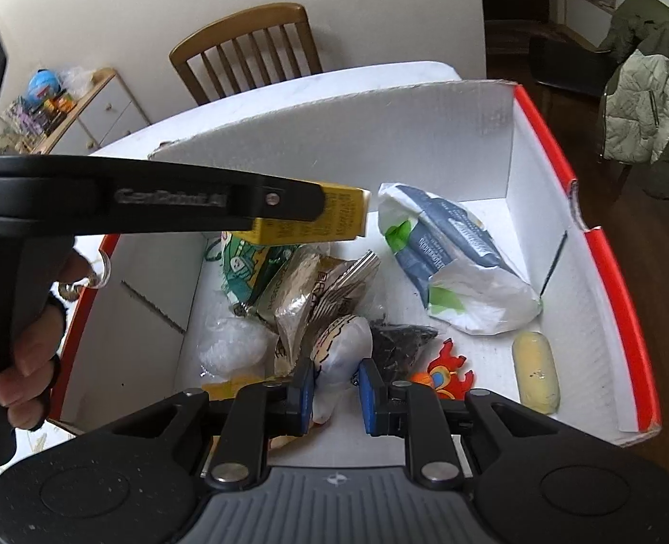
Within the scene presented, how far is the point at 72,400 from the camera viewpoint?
155 millimetres

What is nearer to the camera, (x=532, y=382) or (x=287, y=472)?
(x=287, y=472)

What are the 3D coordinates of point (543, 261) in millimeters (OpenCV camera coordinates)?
(128, -7, 193)

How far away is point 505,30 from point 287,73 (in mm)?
2058

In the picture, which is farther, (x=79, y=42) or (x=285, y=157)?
(x=79, y=42)

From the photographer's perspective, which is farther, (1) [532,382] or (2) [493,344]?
(2) [493,344]

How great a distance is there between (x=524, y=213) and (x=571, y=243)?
8.2 cm

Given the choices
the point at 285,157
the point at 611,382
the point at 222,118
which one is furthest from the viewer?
the point at 222,118

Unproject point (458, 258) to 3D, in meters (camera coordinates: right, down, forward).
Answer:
(0.068, -0.008, 0.190)

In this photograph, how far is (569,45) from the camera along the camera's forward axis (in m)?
0.965

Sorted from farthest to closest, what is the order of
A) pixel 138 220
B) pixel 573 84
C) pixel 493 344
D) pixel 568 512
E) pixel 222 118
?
pixel 573 84
pixel 222 118
pixel 493 344
pixel 138 220
pixel 568 512

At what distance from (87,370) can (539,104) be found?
202.3 cm

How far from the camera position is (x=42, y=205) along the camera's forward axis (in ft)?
0.199

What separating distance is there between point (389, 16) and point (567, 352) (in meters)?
1.142

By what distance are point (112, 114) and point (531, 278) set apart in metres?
1.322

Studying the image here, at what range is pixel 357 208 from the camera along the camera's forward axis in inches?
8.01

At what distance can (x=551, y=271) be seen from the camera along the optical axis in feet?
0.591

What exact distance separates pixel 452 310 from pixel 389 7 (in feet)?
3.579

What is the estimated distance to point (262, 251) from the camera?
0.241 meters

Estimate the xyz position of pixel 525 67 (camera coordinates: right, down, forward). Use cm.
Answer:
(116.0, -125.8, 169.9)

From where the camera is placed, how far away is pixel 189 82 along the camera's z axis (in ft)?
3.166

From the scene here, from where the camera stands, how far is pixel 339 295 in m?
0.217

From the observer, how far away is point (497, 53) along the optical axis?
1.837 meters
